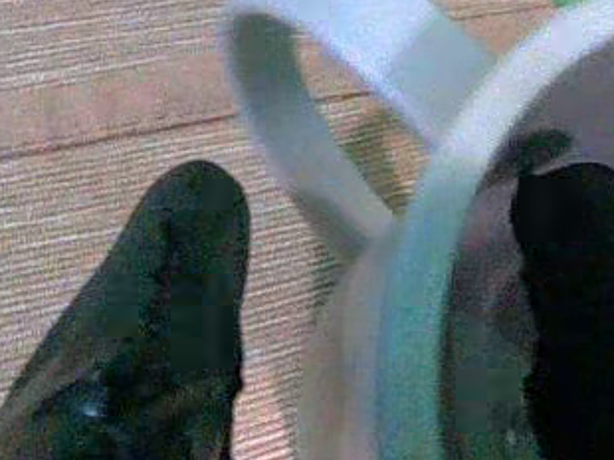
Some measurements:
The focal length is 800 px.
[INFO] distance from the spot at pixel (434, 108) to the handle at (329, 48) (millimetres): 14
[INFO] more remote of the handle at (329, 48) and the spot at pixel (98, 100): spot at pixel (98, 100)
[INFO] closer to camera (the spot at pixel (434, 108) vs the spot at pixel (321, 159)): spot at pixel (434, 108)
